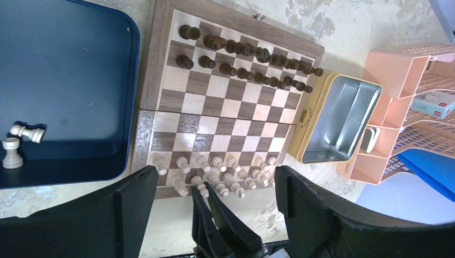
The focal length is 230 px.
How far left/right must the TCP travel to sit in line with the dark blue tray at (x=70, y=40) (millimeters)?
For the dark blue tray at (x=70, y=40): 162 mm left.
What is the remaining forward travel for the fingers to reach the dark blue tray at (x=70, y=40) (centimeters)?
It's 15.3 cm.
